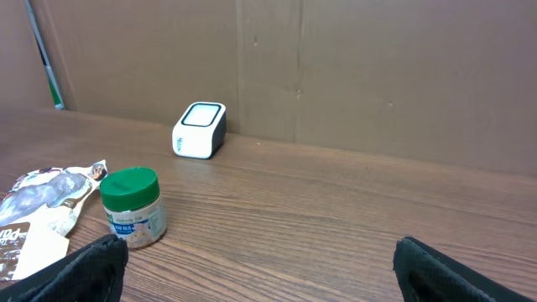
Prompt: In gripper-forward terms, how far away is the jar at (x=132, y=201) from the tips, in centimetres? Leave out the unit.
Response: 18

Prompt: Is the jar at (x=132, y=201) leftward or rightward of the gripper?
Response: left

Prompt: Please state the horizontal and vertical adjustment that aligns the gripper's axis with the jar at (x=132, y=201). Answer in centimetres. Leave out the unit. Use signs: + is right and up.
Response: [-15, -11]

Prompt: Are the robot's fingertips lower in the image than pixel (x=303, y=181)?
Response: yes

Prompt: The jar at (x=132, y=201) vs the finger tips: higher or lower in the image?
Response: higher

